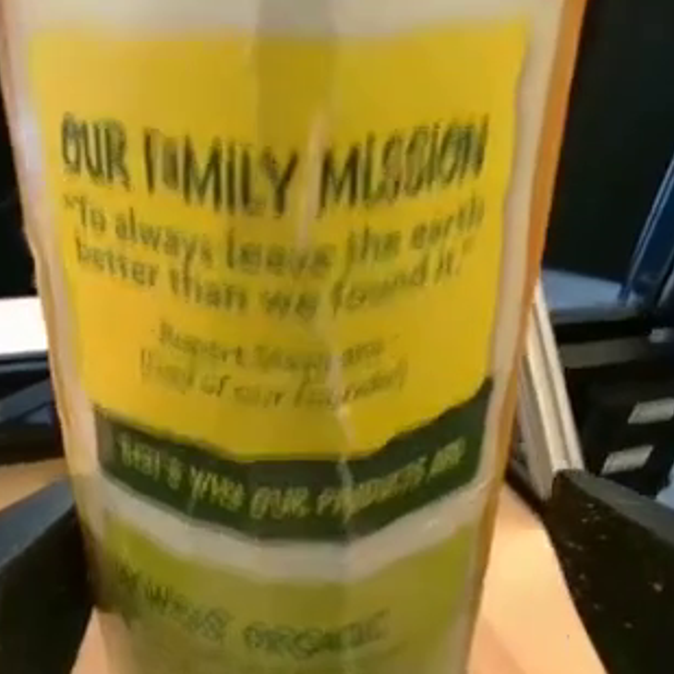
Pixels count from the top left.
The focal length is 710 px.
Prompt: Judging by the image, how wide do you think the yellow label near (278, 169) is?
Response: 4.3cm

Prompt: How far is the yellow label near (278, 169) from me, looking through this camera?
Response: 5.8cm

